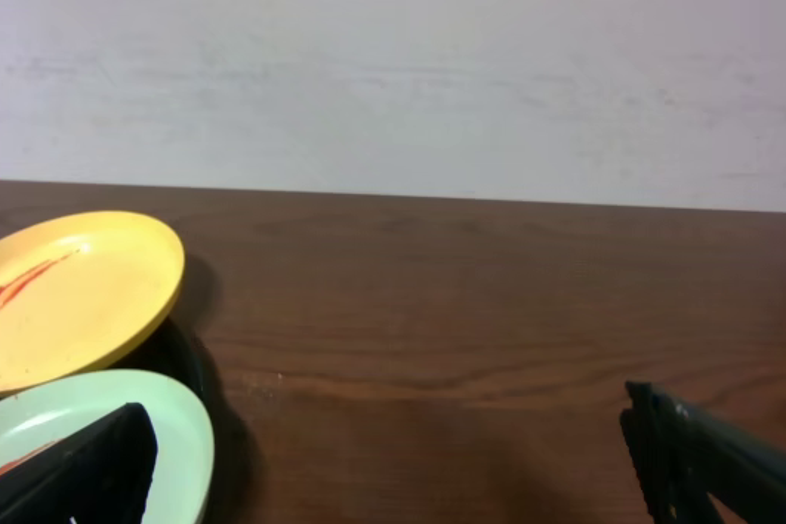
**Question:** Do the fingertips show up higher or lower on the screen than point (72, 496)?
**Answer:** higher

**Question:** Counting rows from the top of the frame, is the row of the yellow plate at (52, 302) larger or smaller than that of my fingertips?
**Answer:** smaller

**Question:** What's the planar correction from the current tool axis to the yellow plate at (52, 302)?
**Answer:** left 24.6 centimetres, down 10.9 centimetres

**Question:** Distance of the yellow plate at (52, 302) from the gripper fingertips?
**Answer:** 36.1 centimetres

